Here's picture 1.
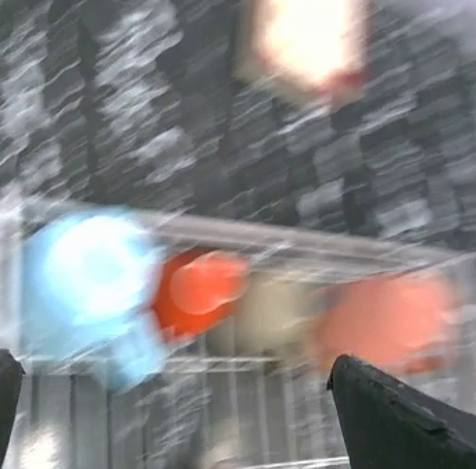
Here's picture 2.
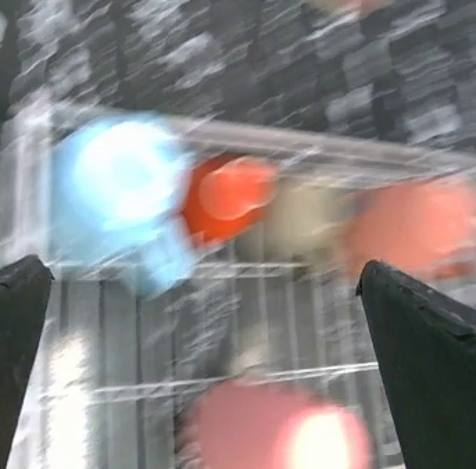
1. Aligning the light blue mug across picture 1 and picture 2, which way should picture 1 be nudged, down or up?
Up.
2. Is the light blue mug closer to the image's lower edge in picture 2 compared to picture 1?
No.
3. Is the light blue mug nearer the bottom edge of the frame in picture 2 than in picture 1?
No.
